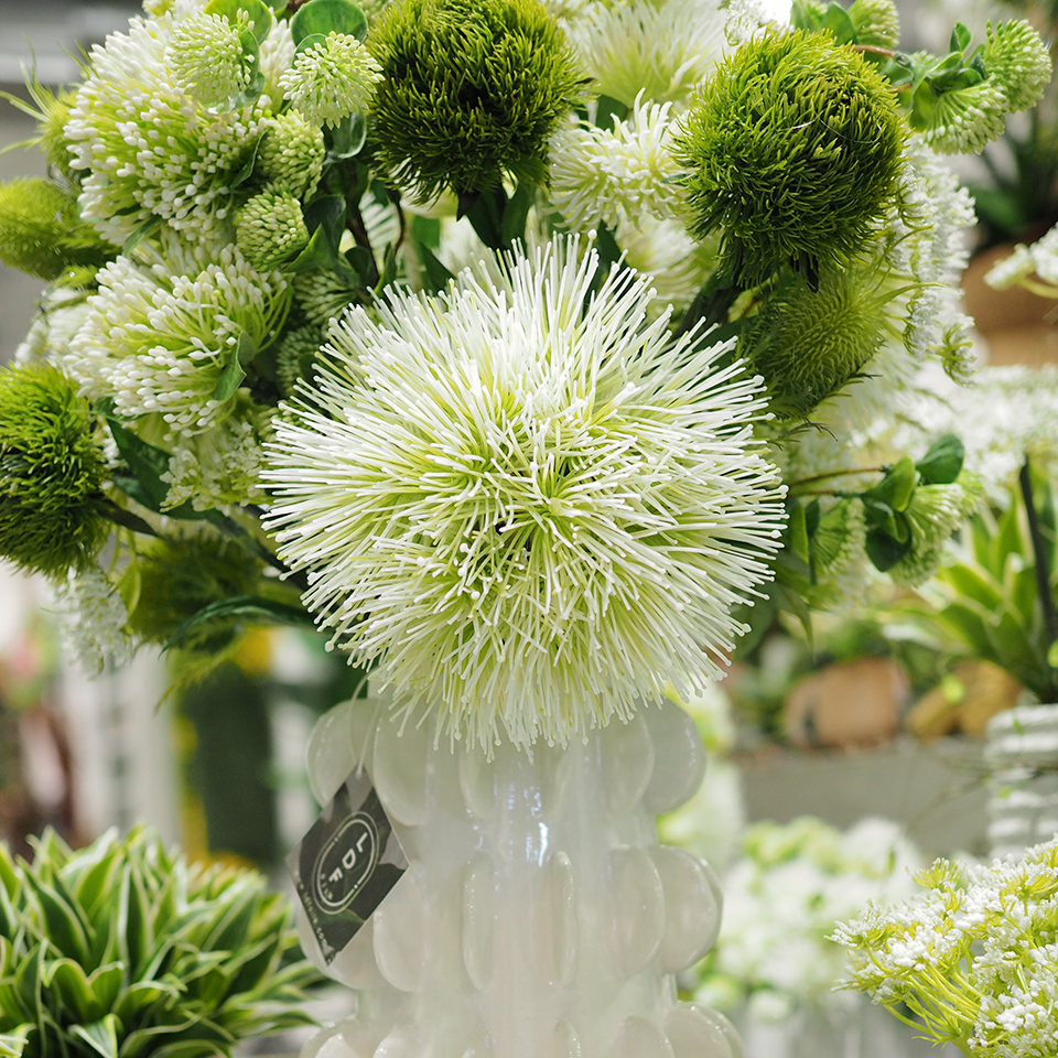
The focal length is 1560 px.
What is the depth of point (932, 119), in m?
0.433
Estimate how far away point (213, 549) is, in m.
0.500
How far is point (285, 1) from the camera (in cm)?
44.3
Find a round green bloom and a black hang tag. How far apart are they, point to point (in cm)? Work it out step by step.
Round green bloom: at (790, 154), depth: about 37.6 cm
Black hang tag: at (346, 864), depth: about 45.3 cm
Gap across the image: about 22.0 cm
Depth gap = 45.3 - 37.6 = 7.7 cm
Total distance = sqrt(gap across the image^2 + depth gap^2) = sqrt(22.0^2 + 7.7^2) = 23.3 cm
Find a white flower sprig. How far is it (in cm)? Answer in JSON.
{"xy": [528, 500], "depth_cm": 38.1}
